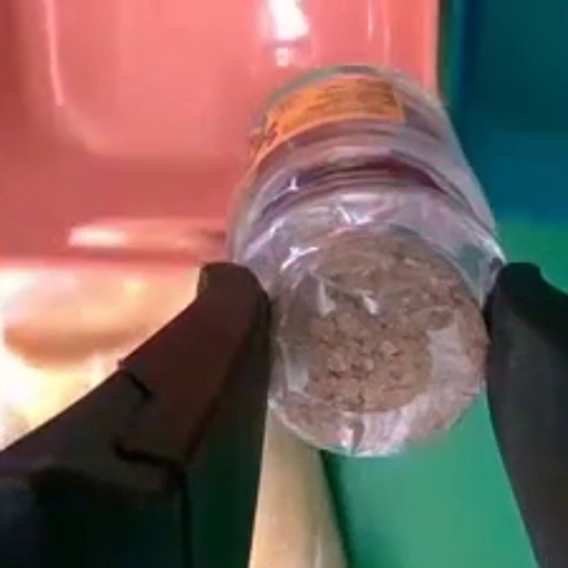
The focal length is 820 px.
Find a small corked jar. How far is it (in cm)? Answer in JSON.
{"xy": [357, 243], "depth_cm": 9.6}
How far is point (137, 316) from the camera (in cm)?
23.4
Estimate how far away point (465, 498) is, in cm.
27.2
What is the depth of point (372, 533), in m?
0.279
